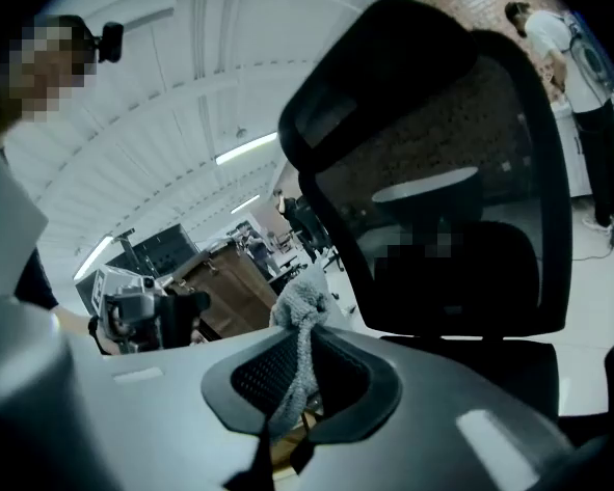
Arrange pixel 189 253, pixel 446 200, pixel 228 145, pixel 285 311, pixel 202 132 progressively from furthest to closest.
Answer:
pixel 228 145, pixel 202 132, pixel 189 253, pixel 446 200, pixel 285 311

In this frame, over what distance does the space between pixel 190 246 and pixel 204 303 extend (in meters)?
1.58

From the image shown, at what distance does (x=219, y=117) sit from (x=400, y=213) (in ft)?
9.00

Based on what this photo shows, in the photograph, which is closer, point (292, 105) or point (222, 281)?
point (292, 105)

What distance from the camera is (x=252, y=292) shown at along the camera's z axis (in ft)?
1.97

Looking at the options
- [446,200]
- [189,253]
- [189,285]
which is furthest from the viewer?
[189,253]

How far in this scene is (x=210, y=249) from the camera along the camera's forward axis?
0.52 m

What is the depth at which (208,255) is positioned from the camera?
1.680 feet

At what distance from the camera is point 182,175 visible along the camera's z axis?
2251 millimetres

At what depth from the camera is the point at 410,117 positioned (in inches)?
7.11

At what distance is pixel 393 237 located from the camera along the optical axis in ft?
0.96

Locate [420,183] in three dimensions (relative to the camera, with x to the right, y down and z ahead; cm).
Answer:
(19.0, -10.5, 22.1)

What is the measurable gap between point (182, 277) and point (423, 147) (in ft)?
2.48

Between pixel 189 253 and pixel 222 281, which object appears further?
pixel 189 253

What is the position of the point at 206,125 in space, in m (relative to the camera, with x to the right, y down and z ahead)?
(-1.445, -1.734, 1.705)

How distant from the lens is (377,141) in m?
0.24

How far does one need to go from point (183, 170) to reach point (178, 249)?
1.84 meters

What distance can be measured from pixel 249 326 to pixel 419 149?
2.468 feet

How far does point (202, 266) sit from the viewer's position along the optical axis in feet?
1.69

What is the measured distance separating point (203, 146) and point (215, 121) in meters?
0.49

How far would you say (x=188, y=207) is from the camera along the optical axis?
128.32 inches

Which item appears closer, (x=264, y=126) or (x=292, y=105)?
(x=292, y=105)

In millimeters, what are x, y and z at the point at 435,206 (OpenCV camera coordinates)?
(215, -66, 215)
